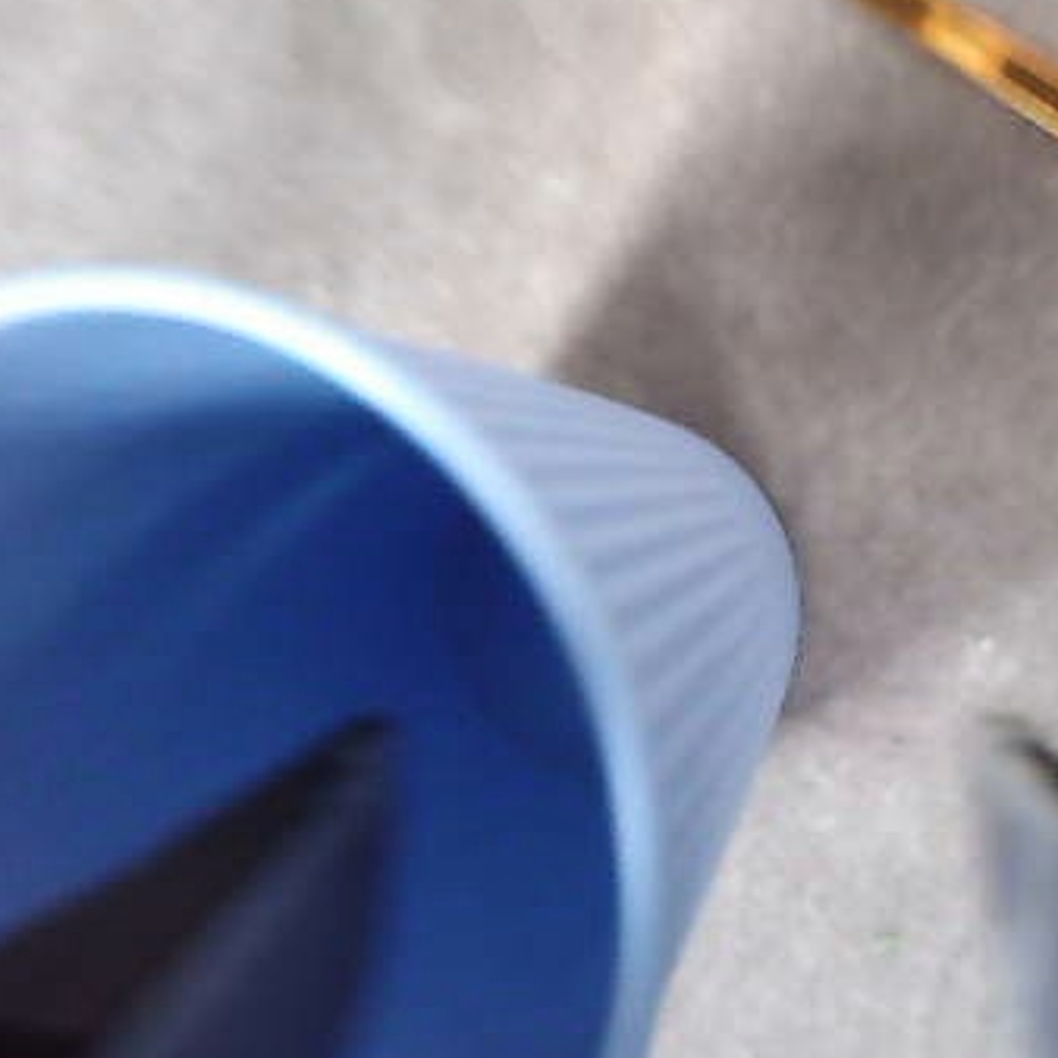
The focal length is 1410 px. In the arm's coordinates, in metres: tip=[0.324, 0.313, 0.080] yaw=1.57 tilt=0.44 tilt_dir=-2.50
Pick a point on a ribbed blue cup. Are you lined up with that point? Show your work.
Ribbed blue cup: at (89, 541)
Where the gripper would land: (722, 737)
Offset right in the picture ≈ -0.065 m
Offset up in the picture ≈ 0.018 m
Picture right, in the arm's axes = (cos(yaw), sin(yaw)) = (cos(1.57), sin(1.57)) = (0.001, 1.000)
Picture up, in the arm's axes = (-sin(yaw), cos(yaw)) = (-1.000, 0.001)
Move = offset right * picture right + offset up * picture up = -0.065 * (0.001, 1.000) + 0.018 * (-1.000, 0.001) = (-0.018, -0.065) m
Goal = tip + move = (0.324, 0.313) + (-0.018, -0.065) = (0.306, 0.248) m
Distance to move = sqrt((-0.018)^2 + (-0.065)^2) = 0.067 m
Lined up (within 0.02 m)? 0.067 >= 0.02, so no
